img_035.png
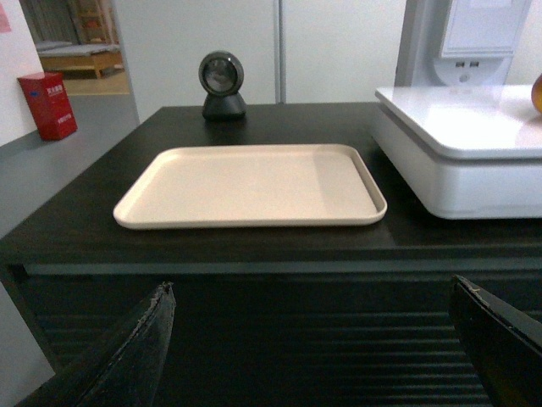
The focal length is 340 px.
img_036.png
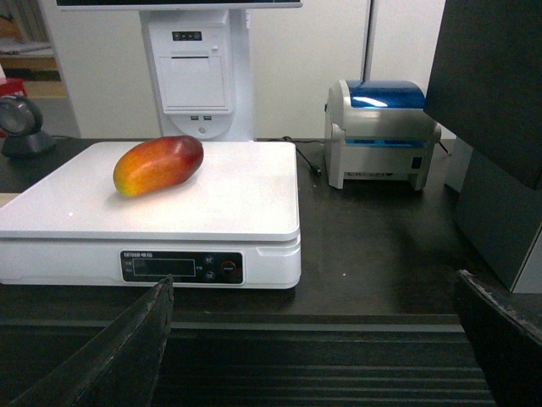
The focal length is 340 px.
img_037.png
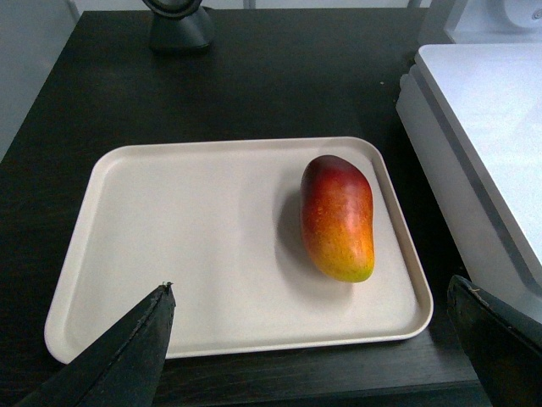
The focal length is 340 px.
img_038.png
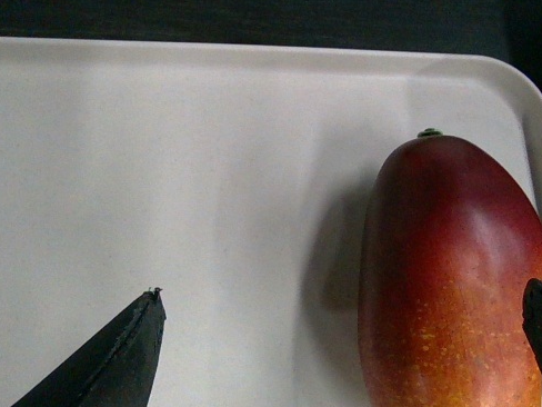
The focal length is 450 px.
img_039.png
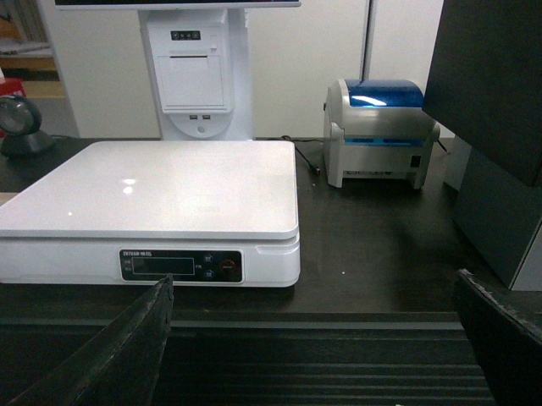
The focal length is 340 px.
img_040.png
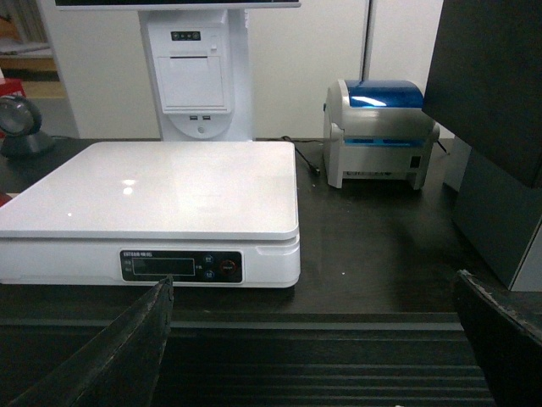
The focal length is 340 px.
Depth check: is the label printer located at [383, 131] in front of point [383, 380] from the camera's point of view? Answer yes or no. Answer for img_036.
no
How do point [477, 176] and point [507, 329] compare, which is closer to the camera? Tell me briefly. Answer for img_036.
Point [507, 329] is closest.
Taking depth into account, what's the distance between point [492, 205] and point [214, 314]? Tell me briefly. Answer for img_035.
30.1 centimetres
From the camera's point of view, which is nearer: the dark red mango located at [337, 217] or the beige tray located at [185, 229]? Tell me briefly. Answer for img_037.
Pretty sure it's the dark red mango.
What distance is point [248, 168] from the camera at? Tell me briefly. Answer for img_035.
It's roughly 50.1 centimetres from the lens.
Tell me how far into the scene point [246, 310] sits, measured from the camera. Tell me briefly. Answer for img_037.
27.5 centimetres, roughly.
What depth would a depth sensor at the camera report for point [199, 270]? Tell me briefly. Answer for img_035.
The camera is 34.6 centimetres from point [199, 270].
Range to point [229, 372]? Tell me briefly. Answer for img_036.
Estimated at 41.4 centimetres.
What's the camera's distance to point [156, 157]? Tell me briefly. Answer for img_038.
The depth is 19.8 centimetres.
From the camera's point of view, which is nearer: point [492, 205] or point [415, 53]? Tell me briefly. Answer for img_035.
Point [492, 205], by the look of it.
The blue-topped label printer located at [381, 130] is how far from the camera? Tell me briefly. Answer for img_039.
It's roughly 57.0 centimetres from the lens.
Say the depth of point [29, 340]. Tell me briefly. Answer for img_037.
Roughly 26.1 centimetres.
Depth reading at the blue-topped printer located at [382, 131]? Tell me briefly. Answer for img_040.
It's about 57.0 centimetres away.
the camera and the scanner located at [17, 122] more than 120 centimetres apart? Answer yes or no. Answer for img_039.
no
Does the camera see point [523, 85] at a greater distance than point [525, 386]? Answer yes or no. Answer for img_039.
yes
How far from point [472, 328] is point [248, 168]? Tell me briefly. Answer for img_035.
I get 43.3 centimetres.
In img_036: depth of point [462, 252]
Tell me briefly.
Close to 46.4 centimetres.
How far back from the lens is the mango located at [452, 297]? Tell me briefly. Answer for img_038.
I'd estimate 12.6 centimetres.
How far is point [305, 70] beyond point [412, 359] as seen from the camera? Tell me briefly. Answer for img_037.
Around 22.3 centimetres, I think.
